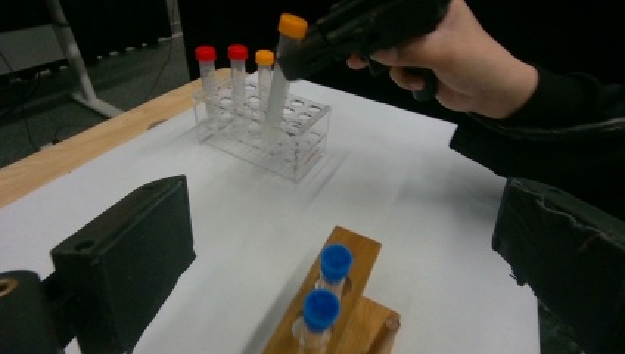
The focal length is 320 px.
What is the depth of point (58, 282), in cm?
5.9
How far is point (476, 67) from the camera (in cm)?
25.3
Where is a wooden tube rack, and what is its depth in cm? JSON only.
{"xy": [366, 328], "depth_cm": 24.6}
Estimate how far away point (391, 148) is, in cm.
46.8
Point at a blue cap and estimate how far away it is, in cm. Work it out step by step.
Position in the image: (322, 306)
Endpoints: (304, 310), (339, 310)
Apparent size = 339 - 304 = 35 px
Actual size ~ 1.6 cm
Distance = focal length * actual size / apparent size = 320 * 1.6 / 35 = 14.6 cm
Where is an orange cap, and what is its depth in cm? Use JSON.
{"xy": [294, 25], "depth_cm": 23.9}
